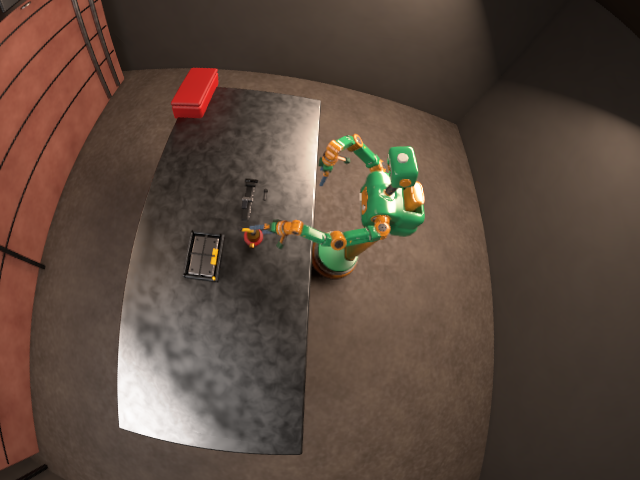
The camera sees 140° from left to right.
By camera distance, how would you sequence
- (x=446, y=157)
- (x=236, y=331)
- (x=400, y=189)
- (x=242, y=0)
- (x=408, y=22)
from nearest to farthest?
(x=236, y=331)
(x=400, y=189)
(x=242, y=0)
(x=408, y=22)
(x=446, y=157)

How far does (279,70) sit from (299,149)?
85.07 inches

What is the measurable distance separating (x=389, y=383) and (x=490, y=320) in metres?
1.50

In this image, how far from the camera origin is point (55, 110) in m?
1.42

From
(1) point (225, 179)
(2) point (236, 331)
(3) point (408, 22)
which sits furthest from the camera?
(3) point (408, 22)

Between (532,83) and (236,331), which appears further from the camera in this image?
(532,83)

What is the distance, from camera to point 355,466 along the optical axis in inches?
68.99

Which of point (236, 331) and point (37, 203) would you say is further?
point (37, 203)

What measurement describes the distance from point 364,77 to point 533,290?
327.2cm

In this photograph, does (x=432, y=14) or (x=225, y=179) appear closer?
(x=225, y=179)

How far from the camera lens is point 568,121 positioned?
1.61 m

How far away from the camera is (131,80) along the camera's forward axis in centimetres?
249.1

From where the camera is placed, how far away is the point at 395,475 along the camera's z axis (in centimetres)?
177.0

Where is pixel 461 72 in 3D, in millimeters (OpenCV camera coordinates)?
(1874, -2218, 2626)

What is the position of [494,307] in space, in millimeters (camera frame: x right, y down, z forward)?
(2092, 809, 2594)

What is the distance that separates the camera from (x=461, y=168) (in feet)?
10.55

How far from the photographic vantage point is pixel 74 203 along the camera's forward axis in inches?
73.80

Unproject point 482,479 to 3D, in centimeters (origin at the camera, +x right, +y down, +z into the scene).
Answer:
(200.0, 294.7, 180.0)

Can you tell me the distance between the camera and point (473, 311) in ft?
8.31

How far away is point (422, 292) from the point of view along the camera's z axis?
245.5cm

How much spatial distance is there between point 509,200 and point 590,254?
1257 mm

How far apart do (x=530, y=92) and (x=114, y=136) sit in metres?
4.91

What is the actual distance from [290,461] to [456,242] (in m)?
2.83
